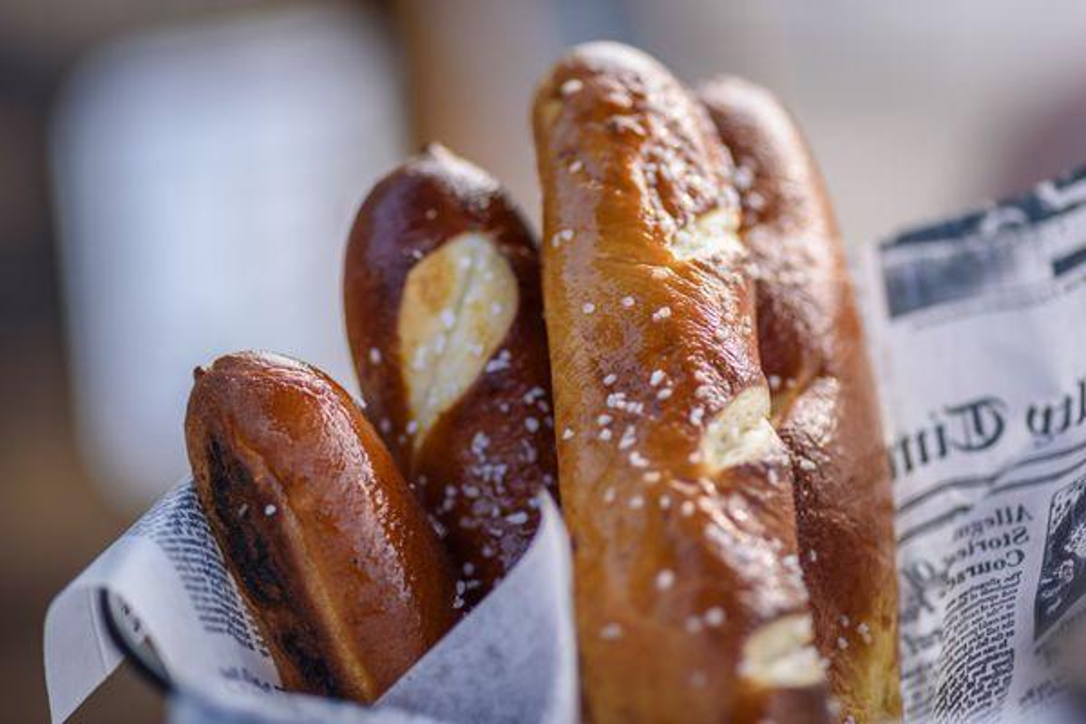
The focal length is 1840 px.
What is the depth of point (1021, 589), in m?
0.320
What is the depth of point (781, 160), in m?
0.393
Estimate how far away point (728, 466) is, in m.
0.298
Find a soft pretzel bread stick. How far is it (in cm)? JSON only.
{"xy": [457, 353], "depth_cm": 35.9}
